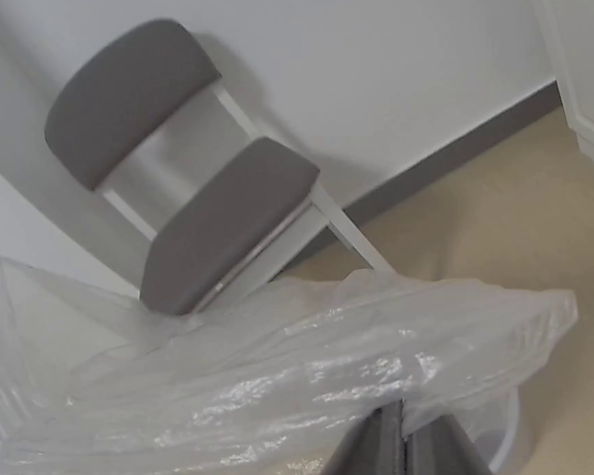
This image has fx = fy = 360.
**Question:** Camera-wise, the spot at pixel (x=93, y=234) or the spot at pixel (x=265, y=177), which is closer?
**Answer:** The spot at pixel (x=265, y=177).

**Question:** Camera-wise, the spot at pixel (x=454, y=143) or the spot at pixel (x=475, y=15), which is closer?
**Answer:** The spot at pixel (x=475, y=15).

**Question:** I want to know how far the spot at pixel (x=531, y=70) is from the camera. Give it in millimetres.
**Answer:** 761 millimeters.

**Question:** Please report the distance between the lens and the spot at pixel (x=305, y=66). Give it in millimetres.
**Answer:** 801 millimeters.

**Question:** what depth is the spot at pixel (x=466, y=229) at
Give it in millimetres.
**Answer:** 801 millimeters.

